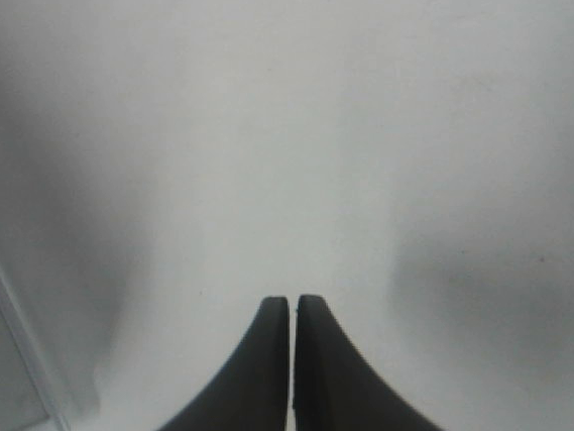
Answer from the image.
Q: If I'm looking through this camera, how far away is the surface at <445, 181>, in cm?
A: Roughly 17.6 centimeters.
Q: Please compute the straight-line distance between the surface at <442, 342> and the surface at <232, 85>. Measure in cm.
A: Best guess: 12.9 centimeters.
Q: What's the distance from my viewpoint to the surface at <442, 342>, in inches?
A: I'd say 6.9 inches.
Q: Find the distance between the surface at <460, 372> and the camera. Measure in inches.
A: It's roughly 6.8 inches from the lens.
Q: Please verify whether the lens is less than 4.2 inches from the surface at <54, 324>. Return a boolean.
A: False
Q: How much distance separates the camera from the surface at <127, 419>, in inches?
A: It's roughly 8.8 inches from the lens.
